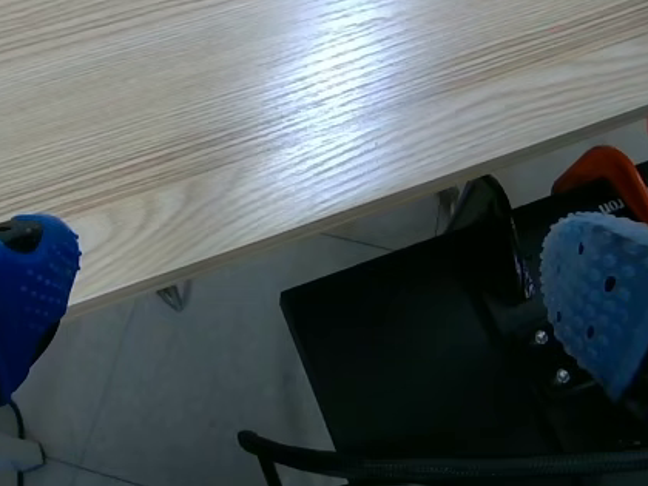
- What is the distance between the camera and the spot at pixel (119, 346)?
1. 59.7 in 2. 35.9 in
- 2
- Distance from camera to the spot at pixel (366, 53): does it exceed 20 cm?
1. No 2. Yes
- 2
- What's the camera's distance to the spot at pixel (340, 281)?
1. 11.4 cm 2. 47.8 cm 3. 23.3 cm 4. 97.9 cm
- 2
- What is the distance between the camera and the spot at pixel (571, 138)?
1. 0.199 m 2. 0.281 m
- 2
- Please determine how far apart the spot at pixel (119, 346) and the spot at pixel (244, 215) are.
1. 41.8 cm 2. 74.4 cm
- 2
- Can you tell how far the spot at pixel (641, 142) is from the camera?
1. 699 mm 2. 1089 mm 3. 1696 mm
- 2
